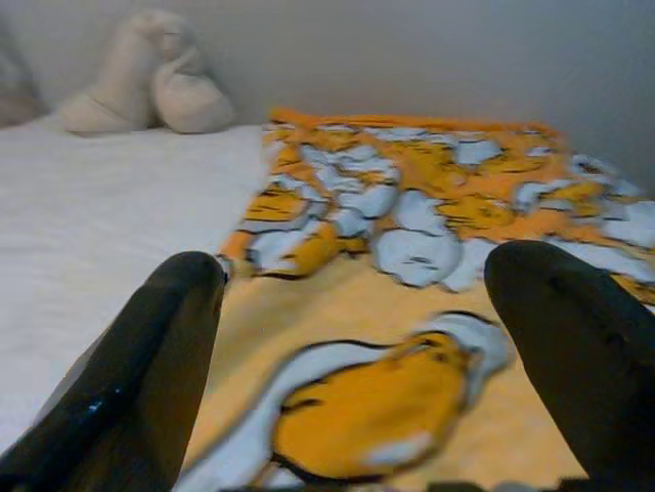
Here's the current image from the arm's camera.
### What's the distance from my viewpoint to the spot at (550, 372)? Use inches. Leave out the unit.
3.3

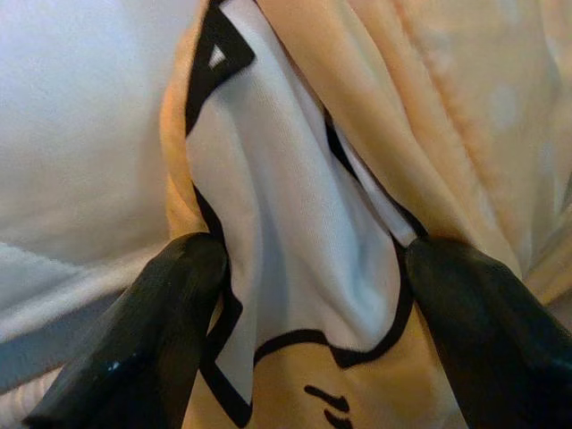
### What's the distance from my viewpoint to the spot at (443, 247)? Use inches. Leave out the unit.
3.5

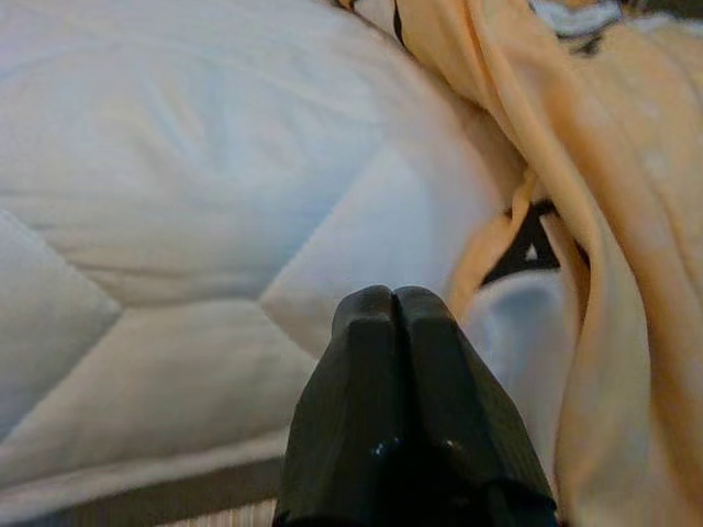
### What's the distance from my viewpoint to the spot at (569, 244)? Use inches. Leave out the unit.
5.7

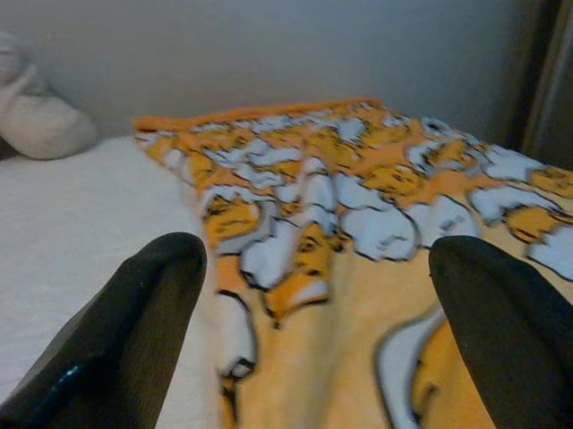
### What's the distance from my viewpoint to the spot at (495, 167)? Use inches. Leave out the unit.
25.3

